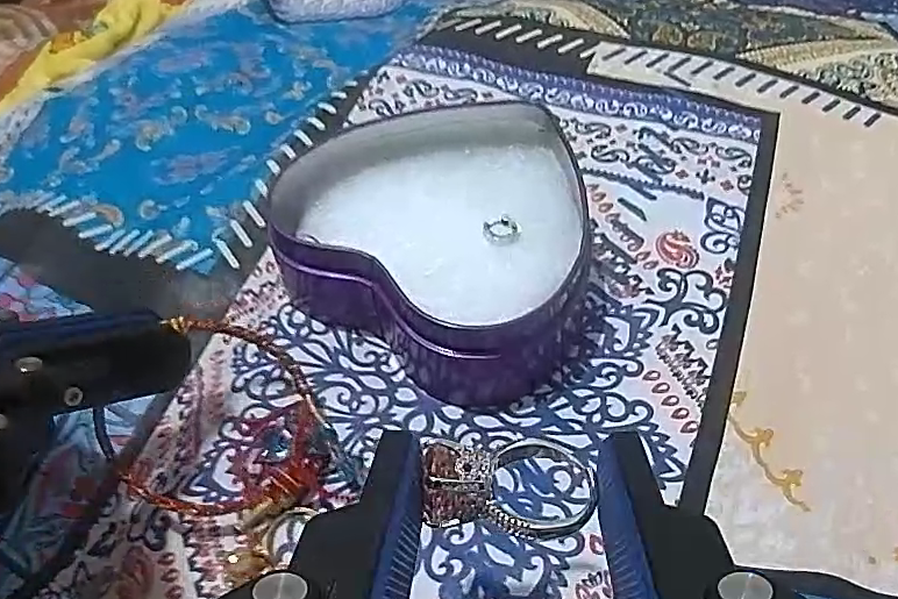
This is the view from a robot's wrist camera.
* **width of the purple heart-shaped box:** 91 mm.
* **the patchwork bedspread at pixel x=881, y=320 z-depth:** 211 mm.
